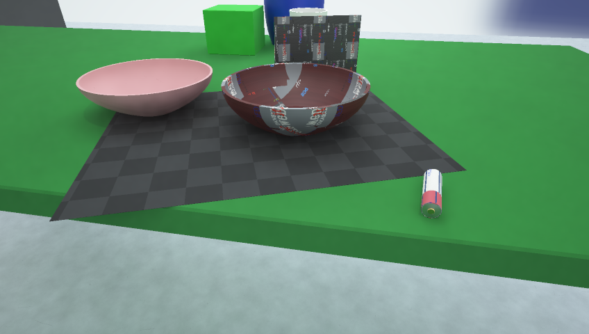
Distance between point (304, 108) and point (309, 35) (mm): 220
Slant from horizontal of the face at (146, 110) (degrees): 39
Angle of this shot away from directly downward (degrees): 59
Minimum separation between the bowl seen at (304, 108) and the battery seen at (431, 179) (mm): 93
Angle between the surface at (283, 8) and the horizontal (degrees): 88
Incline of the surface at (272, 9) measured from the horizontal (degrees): 88
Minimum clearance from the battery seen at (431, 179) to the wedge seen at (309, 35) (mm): 276
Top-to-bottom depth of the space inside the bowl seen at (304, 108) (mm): 45
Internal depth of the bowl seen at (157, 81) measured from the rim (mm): 39
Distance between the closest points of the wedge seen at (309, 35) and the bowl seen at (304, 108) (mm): 51
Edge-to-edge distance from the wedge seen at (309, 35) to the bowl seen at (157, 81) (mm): 97
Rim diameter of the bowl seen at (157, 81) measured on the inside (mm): 150
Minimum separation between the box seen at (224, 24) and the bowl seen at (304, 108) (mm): 252
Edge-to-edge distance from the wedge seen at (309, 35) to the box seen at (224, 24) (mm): 183
